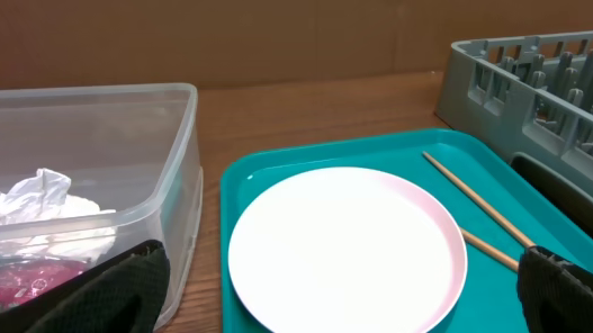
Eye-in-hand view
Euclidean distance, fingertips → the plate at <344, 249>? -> Roughly 22.0 cm.
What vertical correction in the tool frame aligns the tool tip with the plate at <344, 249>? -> 15.0 cm down.
